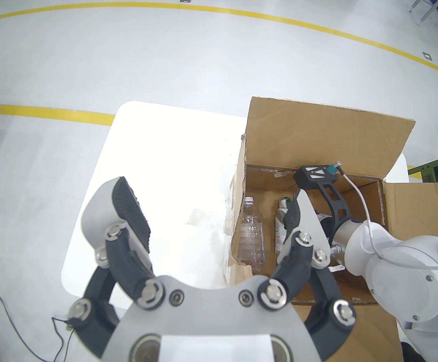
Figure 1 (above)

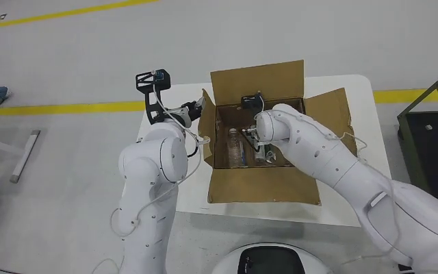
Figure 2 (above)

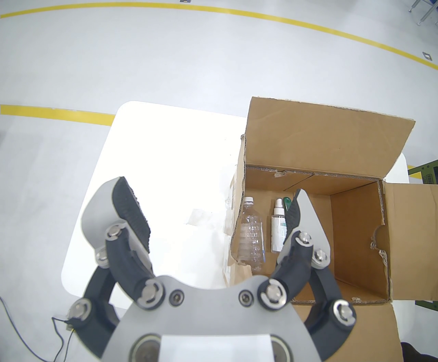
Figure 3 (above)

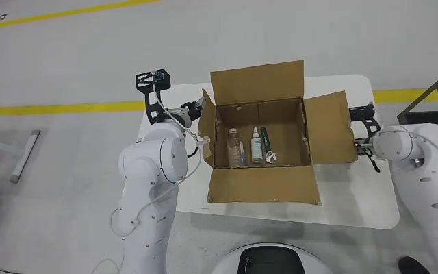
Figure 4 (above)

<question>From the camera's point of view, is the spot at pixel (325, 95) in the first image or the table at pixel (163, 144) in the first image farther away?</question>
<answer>the spot at pixel (325, 95) in the first image</answer>
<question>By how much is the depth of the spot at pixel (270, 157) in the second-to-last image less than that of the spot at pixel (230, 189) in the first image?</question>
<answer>0.150 metres</answer>
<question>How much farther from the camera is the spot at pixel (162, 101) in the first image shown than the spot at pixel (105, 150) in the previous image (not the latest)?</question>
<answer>0.756 metres</answer>
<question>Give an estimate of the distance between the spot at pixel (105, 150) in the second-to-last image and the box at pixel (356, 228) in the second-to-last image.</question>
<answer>0.708 metres</answer>
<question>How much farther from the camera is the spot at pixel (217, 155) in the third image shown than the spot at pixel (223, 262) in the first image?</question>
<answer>0.076 metres</answer>
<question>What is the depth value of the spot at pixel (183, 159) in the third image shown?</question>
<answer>0.490 metres</answer>
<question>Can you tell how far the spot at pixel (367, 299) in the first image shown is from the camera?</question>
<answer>0.270 metres</answer>
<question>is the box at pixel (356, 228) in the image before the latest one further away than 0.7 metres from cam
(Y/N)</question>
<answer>N</answer>
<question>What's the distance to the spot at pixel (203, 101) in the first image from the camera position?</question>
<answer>1.254 metres</answer>
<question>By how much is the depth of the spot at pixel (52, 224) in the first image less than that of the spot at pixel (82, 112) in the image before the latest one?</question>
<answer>0.211 metres</answer>
